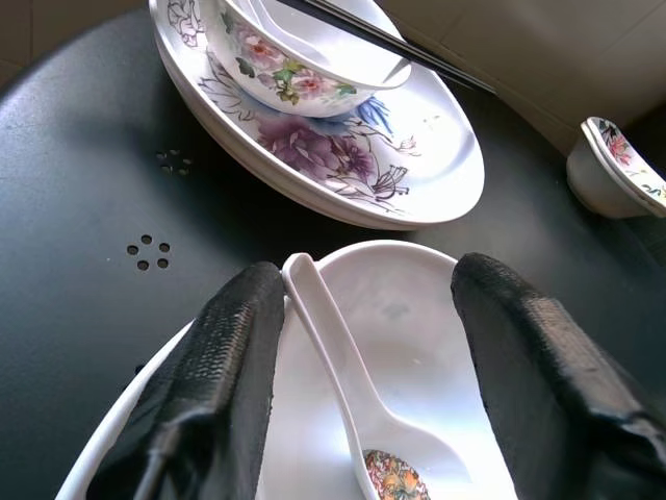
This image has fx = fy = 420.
Question: From the camera, how far is the flowered bowl near <282, 63>?
Answer: I'd estimate 0.187 meters.

Question: I'm trying to tell which is farther from the camera, the spot at <94, 170> or the spot at <152, 68>.
Answer: I think the spot at <152, 68>.

Question: For this image, determine the depth of the spot at <303, 167>.
Answer: Roughly 0.223 meters.

Question: What's the distance from my viewpoint to the plain white bowl near <416, 314>?
Answer: Looks like 0.175 meters.

Question: depth of the spot at <560, 196> relative to the spot at <540, 336>, how much more
Answer: The gap is 0.370 meters.

Question: Estimate how far from the lens the spot at <66, 158> is.
Answer: Looks like 0.164 meters.

Question: How far off is the plain white bowl near <416, 314> from the flowered bowl near <282, 63>?
Answer: 0.125 meters or so.

Question: What is the distance between the spot at <94, 170> and the spot at <540, 336>, measured point to point?
Answer: Best guess: 0.170 meters.

